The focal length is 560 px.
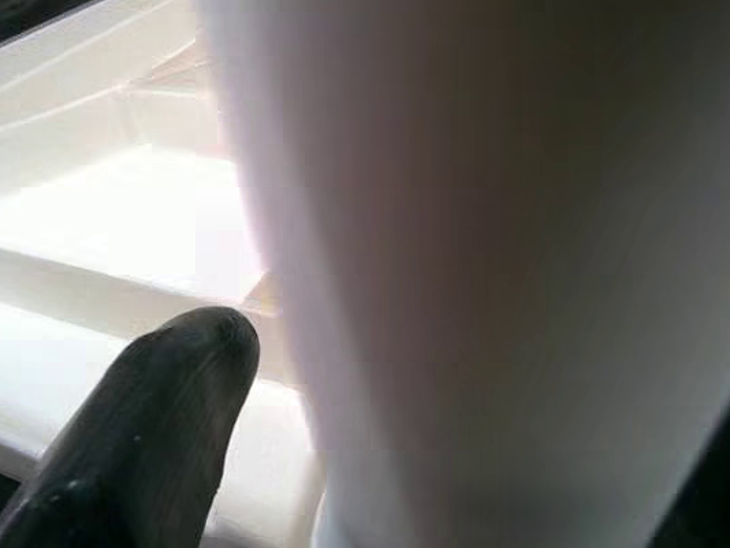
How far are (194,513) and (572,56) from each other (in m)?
0.080

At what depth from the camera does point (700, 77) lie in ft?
0.260

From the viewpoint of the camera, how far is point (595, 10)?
0.072 m

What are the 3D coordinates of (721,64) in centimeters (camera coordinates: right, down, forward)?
(5.3, -3.1, 8.0)

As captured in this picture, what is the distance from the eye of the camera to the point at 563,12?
73mm

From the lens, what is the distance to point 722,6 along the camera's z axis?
0.079m

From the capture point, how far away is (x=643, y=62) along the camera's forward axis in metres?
0.077

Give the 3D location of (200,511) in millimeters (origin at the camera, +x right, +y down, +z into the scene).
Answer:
(-21, 31, 73)

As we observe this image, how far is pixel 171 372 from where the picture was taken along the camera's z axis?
0.249 ft

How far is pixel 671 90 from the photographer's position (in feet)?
0.259

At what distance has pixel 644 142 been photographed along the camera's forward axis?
8.1 centimetres

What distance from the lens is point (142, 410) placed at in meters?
0.067

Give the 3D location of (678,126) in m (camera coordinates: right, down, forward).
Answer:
(0.047, -0.022, 0.082)
